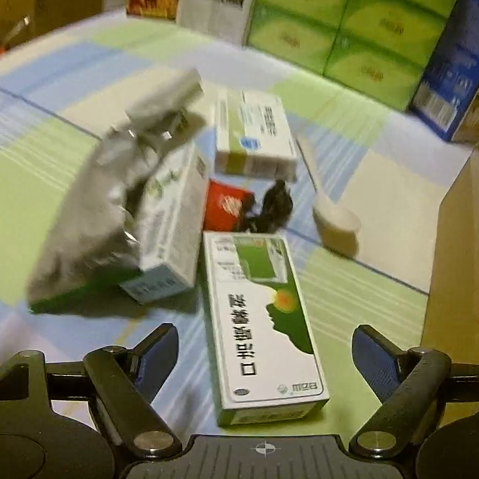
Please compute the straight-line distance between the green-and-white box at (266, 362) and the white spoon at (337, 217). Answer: 5.7 in.
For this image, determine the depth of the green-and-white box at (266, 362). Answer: 7.2 in.
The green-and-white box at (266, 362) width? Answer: 2.1 in.
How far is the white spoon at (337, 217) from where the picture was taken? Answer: 11.4 in.
